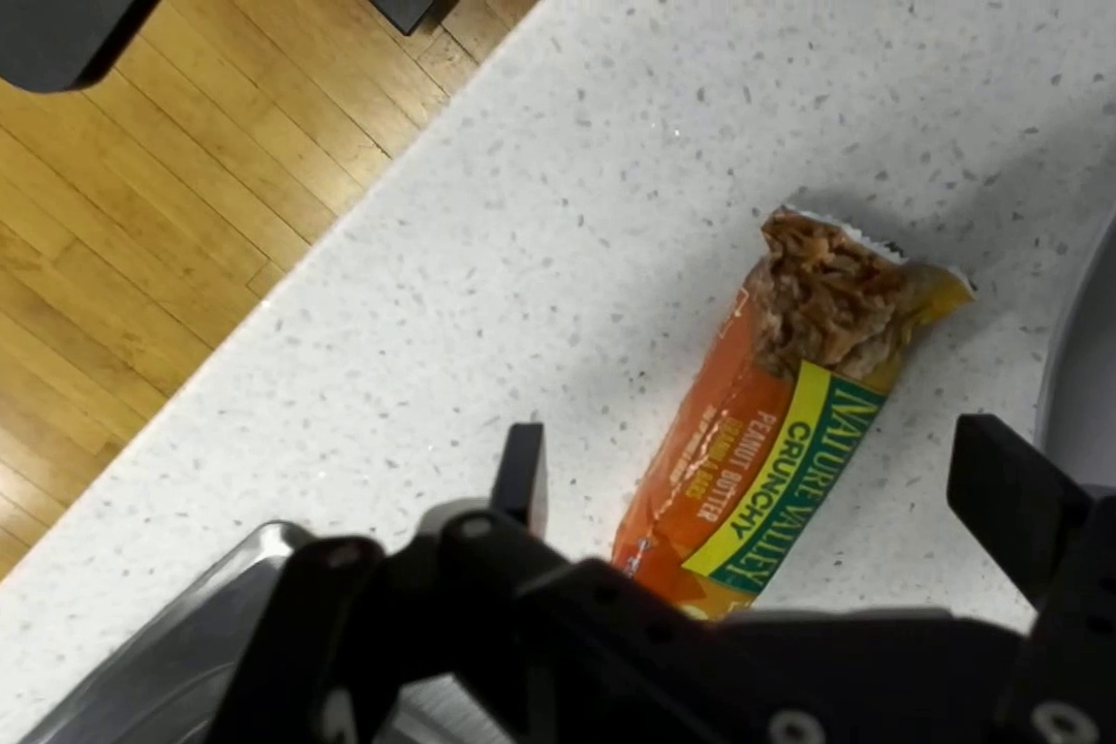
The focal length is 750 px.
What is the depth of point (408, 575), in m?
0.113
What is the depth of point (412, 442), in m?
0.215
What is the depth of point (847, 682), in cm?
8.4
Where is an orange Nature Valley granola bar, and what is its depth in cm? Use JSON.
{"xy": [804, 360], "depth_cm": 17.7}
